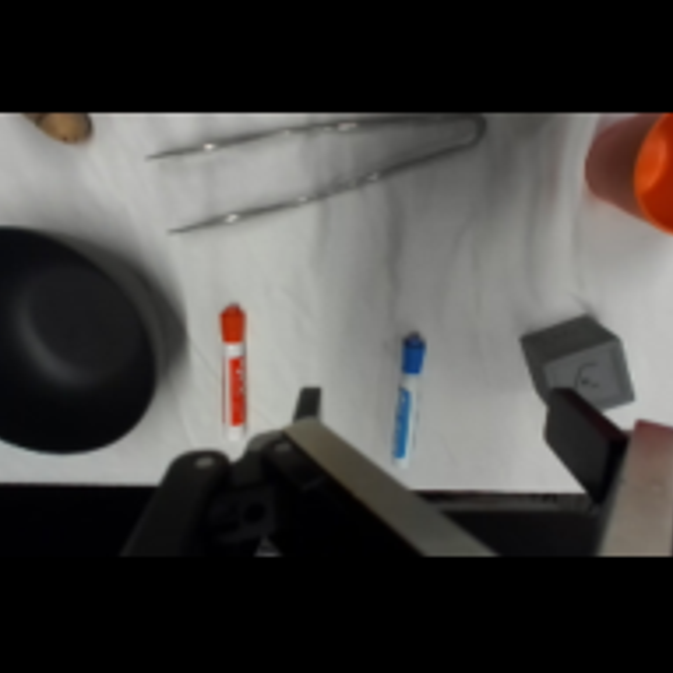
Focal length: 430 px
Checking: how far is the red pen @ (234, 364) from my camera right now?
Estimated at 0.359 m.

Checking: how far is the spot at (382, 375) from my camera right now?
Estimated at 0.370 m.

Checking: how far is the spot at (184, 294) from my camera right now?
Estimated at 0.353 m.

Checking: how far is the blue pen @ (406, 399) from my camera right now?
Estimated at 0.360 m.

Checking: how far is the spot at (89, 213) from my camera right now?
Estimated at 0.334 m.

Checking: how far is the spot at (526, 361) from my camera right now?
Estimated at 0.350 m.

